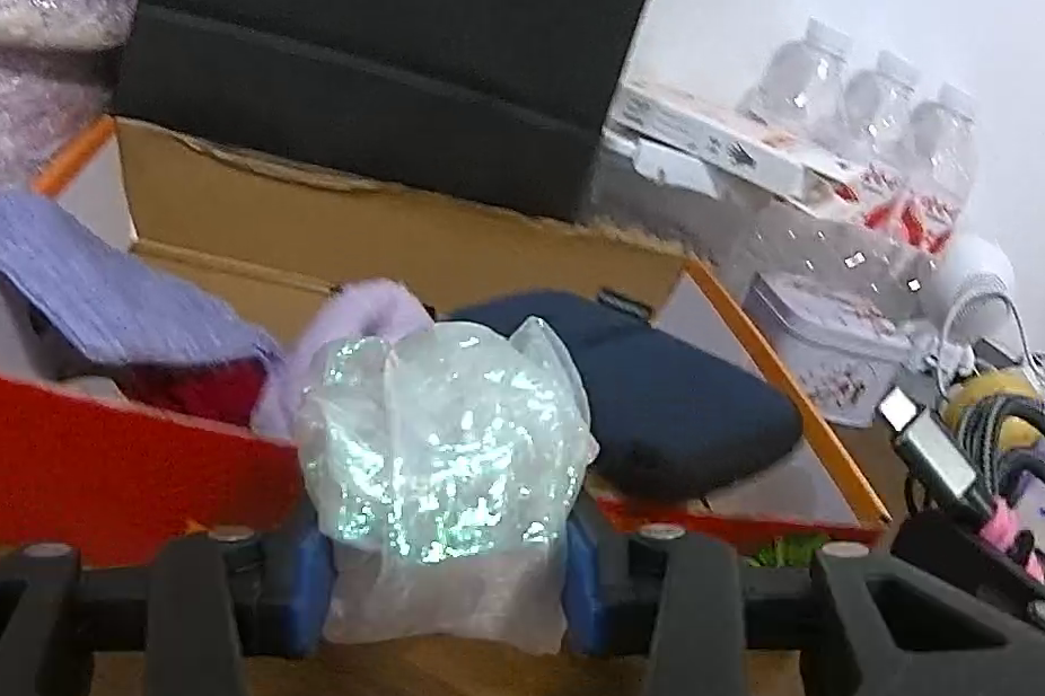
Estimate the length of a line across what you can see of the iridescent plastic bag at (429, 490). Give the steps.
True size ≈ 4.0 cm
Opposite edges: (312, 497), (580, 482)
Size in pixels = sqrt((580 - 312)^2 + (497 - 482)^2) = 268 px
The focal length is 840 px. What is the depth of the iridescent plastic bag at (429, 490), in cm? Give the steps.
Distance from the camera = focal length * true size / size in pixels = 840 * 4.0 / 268 = 12.5 cm
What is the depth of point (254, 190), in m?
0.420
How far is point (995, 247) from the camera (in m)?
0.547
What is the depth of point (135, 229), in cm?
42.1
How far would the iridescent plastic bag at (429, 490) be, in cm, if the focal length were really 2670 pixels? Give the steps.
Distance from the camera = focal length * true size / size in pixels = 2670 * 4.0 / 268 = 39.9 cm
